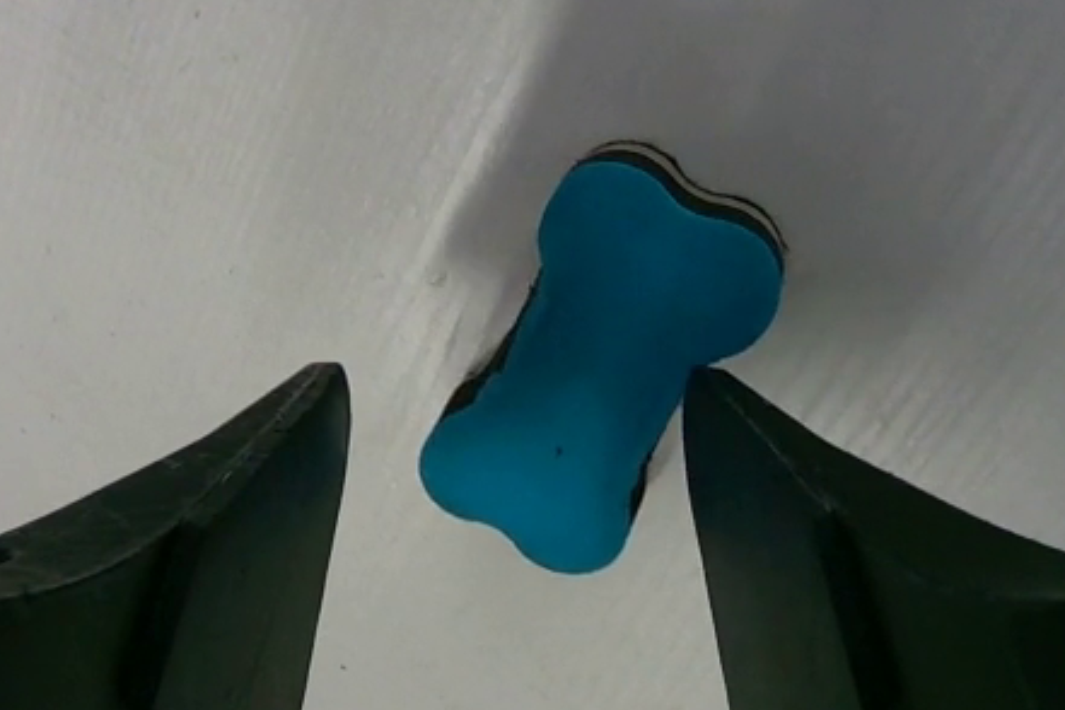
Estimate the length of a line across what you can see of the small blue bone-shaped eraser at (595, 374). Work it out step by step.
Actual size: about 6.8 cm
Edge pixels: (505, 535), (702, 188)
Size in the image = sqrt((702 - 505)^2 + (535 - 188)^2) = 399 px
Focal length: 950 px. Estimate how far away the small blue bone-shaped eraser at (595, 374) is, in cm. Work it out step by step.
Depth = focal length * actual size / size in the image = 950 * 6.8 / 399 = 16.2 cm
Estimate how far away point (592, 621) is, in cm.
19.4
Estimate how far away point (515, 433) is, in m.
0.159
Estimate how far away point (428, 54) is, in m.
0.165
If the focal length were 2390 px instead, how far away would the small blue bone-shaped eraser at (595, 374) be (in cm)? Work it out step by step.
Depth = focal length * actual size / size in the image = 2390 * 6.8 / 399 = 40.7 cm
